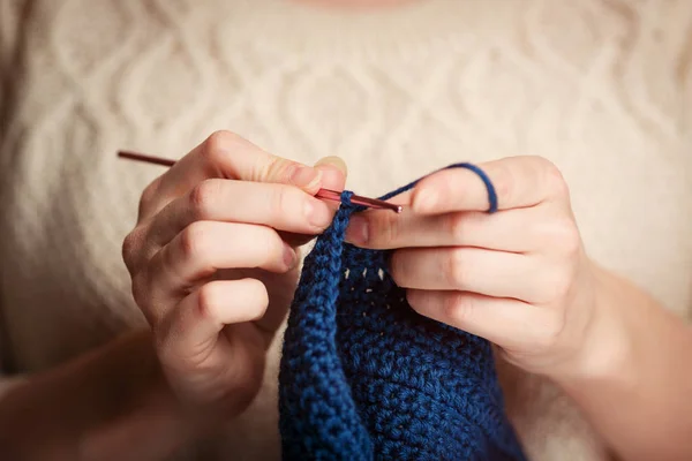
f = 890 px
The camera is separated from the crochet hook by fifteen inches.
